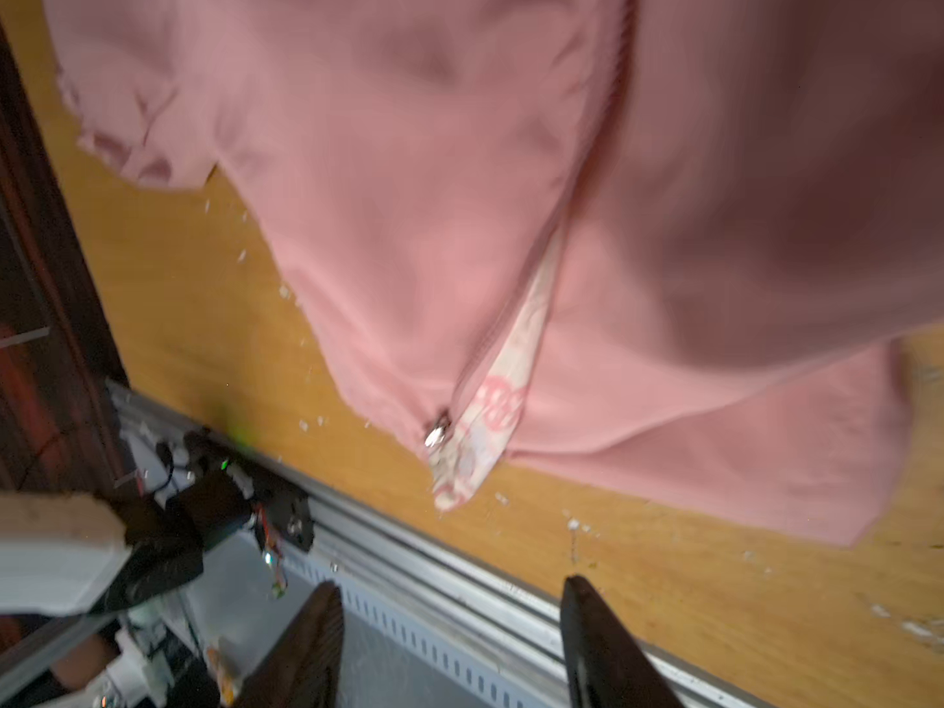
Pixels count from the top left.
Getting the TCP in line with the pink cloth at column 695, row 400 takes 80 mm right and 14 mm up.
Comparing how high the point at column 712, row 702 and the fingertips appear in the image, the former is lower.
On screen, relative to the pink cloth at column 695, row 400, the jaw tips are lower.
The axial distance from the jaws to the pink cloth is 54 mm.
